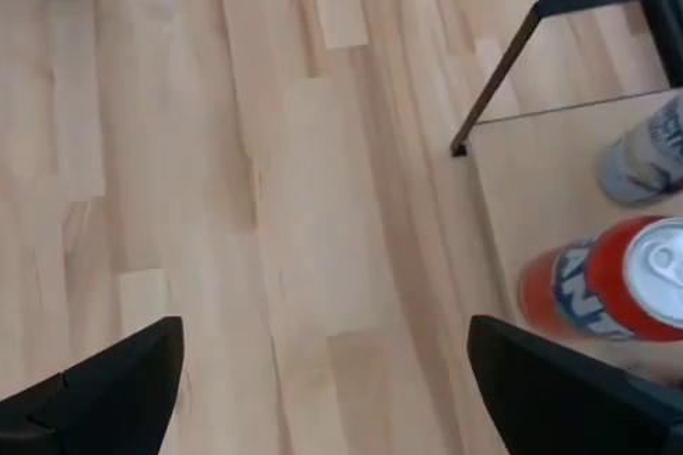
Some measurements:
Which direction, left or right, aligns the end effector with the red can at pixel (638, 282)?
Right
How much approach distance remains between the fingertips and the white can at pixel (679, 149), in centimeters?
17.8 cm
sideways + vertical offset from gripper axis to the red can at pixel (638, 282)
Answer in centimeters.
15.8 cm right, 3.3 cm down
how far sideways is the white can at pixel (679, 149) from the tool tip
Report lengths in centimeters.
22.2 cm right
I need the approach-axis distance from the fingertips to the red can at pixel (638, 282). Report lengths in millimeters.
103 mm
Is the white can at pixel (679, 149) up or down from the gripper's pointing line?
Up
